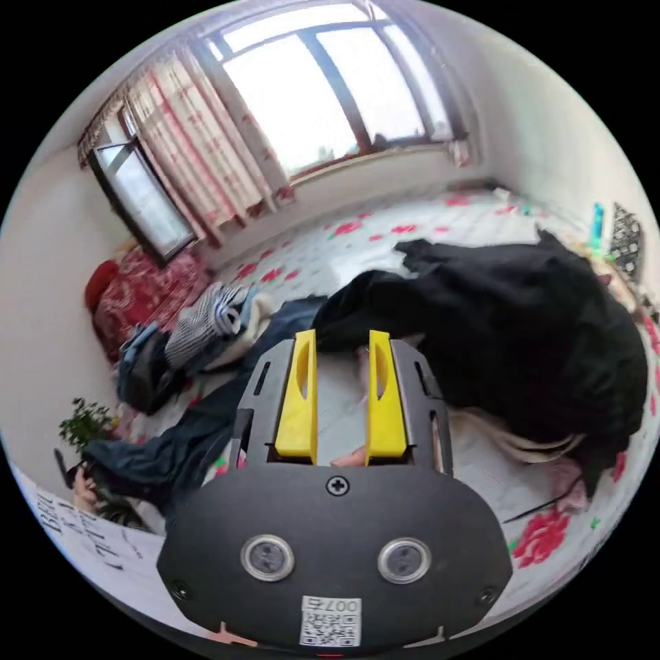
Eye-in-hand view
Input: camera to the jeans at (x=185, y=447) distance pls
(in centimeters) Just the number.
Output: 42.1
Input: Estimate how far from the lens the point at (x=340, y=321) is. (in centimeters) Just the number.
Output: 44.3
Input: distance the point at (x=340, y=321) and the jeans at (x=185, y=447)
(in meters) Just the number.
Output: 0.588
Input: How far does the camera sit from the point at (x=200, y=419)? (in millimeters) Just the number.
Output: 489
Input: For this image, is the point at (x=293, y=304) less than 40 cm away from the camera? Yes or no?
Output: No.
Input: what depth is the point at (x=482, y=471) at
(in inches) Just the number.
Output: 8.5
